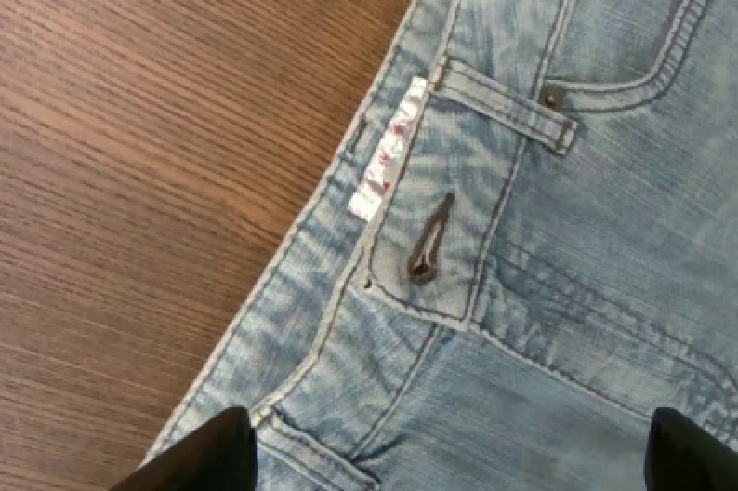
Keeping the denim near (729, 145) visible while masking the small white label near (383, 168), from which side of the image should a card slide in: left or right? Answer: left
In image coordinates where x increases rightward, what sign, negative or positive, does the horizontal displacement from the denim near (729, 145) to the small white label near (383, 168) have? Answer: negative
